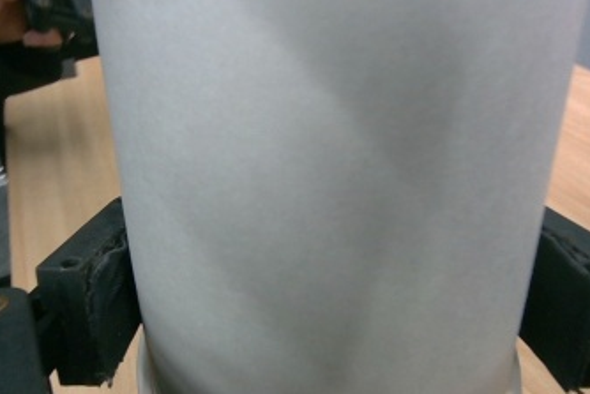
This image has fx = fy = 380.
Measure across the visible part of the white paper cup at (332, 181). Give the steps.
Real size ≈ 6.4 cm
Opposite edges: (122, 181), (548, 181)
Size in the image = 548 - 122 = 426 px
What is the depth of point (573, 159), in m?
0.331
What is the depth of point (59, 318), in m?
0.062
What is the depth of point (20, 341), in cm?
5.2
